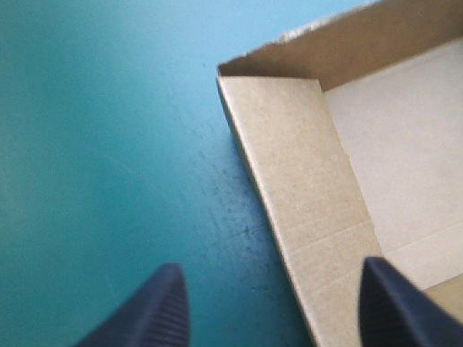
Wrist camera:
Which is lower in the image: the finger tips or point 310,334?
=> Point 310,334
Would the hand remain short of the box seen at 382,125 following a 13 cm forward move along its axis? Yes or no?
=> Yes
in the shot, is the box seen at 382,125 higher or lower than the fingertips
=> Higher
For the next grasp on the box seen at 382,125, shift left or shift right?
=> Right
